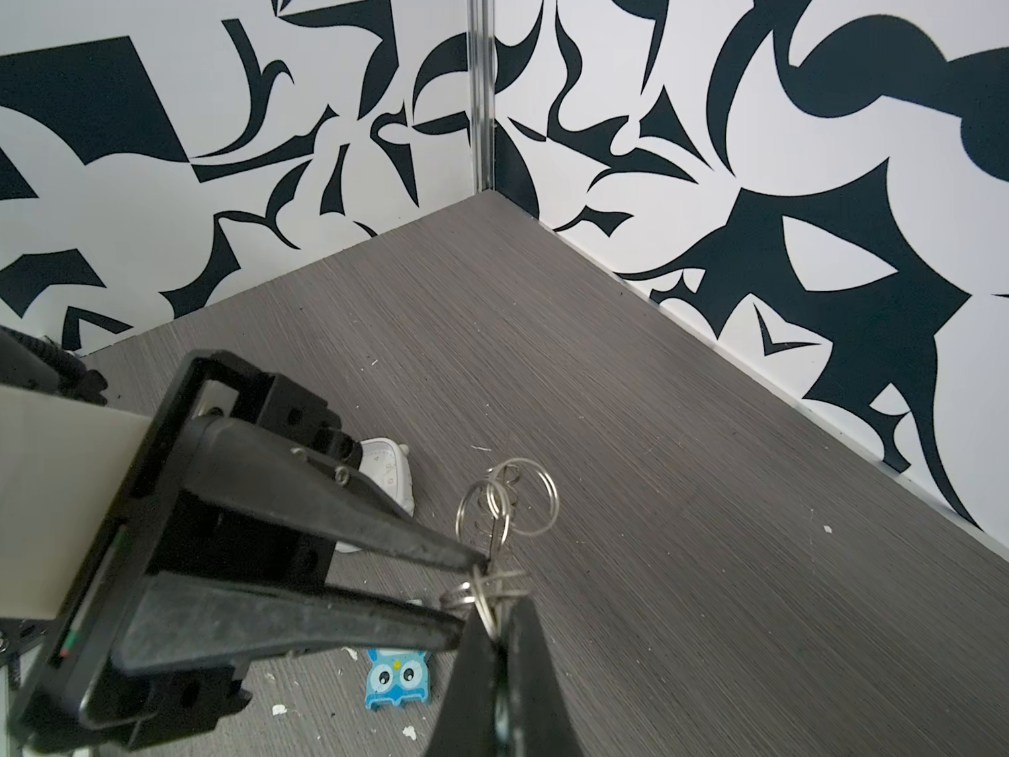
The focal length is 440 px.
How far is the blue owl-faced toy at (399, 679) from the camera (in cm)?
34.2
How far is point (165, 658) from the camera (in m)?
0.108
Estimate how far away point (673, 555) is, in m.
0.424
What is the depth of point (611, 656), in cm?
37.1
